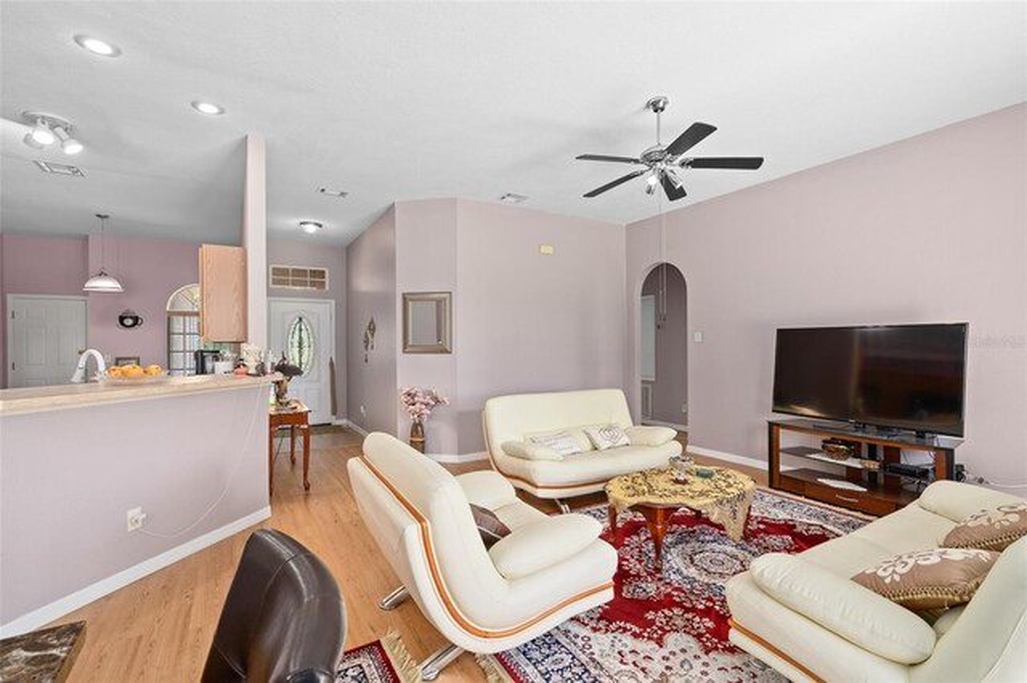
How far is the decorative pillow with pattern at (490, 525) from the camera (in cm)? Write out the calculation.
Edge pixels: (470, 503), (496, 542)
Actual size ≈ 19.7 cm
Size in the image = sqrt((496 - 470)^2 + (542 - 503)^2) = 47 px
Focal length ≈ 470 px
Depth = focal length * actual size / size in the image = 470 * 19.7 / 47 = 197.0 cm
